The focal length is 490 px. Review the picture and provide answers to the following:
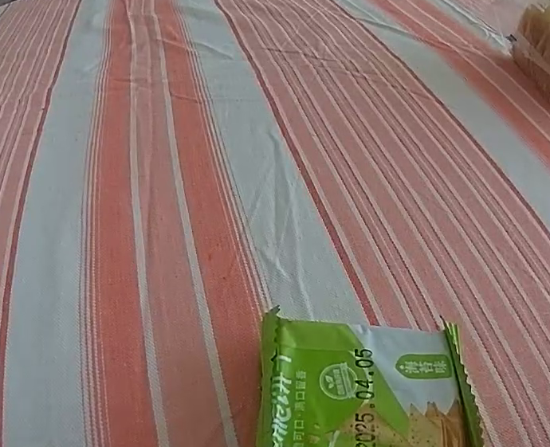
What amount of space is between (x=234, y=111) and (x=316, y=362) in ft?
0.451

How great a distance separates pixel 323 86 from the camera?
0.776 ft

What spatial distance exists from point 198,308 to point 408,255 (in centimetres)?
6.9

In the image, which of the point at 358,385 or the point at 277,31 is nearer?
the point at 358,385

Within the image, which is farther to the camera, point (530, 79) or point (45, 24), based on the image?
point (45, 24)

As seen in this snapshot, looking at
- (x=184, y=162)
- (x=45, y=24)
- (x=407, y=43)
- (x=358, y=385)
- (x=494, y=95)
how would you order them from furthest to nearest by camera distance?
(x=45, y=24) > (x=407, y=43) > (x=494, y=95) > (x=184, y=162) > (x=358, y=385)

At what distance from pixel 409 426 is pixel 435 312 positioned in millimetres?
45

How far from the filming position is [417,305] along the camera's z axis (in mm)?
141

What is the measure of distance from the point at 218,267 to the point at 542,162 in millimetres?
153

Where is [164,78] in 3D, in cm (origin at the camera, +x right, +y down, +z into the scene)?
(-5.6, -7.7, 24.5)

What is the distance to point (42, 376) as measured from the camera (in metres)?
0.122

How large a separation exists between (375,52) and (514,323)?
0.188 metres

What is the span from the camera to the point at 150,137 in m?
0.204

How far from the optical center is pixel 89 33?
306 mm

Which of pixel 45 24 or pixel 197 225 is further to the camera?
pixel 45 24

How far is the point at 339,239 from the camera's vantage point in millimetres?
160

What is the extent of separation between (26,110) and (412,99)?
195 millimetres

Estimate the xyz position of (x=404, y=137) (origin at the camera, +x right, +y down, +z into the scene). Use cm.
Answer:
(5.5, -3.8, 20.6)

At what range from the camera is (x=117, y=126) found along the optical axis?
212mm

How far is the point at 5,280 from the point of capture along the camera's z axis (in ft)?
0.484

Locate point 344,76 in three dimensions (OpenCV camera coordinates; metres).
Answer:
(0.036, -0.077, 0.245)

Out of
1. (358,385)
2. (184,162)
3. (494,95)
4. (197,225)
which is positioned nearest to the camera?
(358,385)

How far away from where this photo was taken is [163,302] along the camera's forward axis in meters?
0.141
